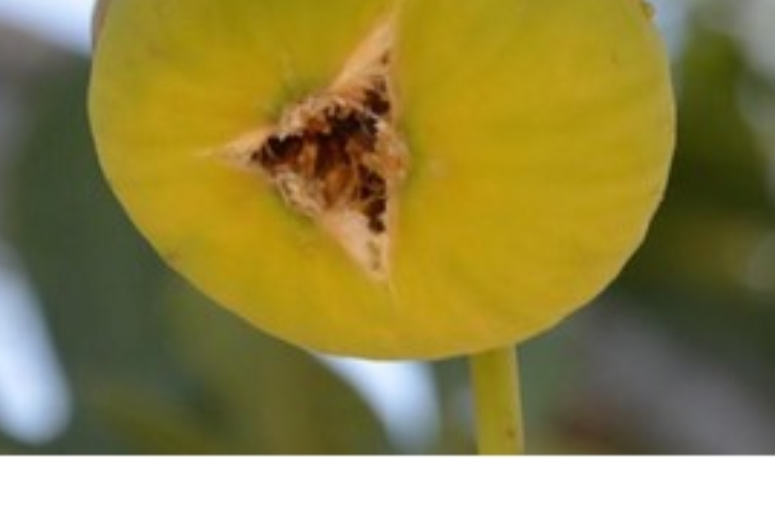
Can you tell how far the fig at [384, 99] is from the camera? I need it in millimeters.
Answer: 306 mm
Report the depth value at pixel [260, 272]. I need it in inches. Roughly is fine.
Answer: 12 in
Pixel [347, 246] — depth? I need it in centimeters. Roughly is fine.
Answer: 31 cm
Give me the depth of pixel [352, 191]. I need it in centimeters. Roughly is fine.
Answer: 31 cm
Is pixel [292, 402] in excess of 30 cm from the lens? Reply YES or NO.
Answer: YES
